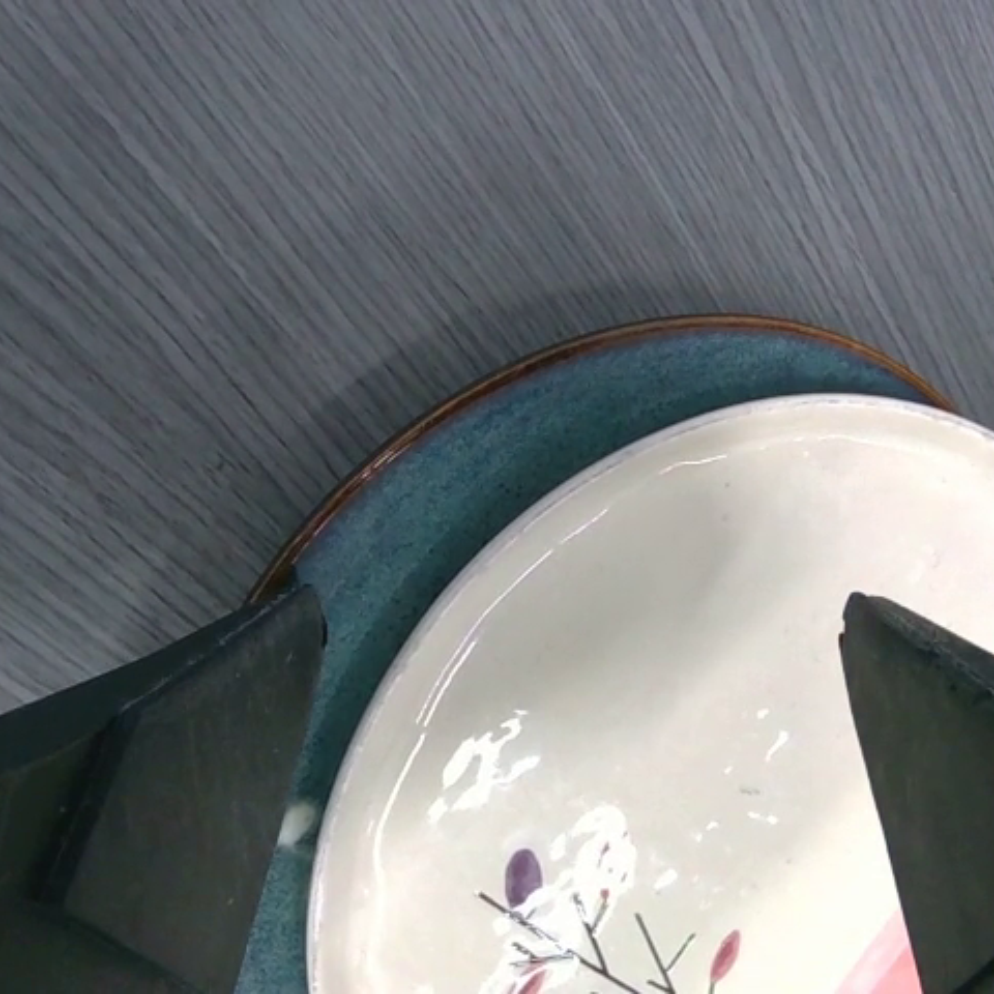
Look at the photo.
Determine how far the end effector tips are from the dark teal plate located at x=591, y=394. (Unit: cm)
roughly 4.5 centimetres

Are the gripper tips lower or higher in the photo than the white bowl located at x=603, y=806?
higher

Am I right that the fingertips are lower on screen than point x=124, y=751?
no

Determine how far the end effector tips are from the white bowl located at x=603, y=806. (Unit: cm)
roughly 5.5 centimetres

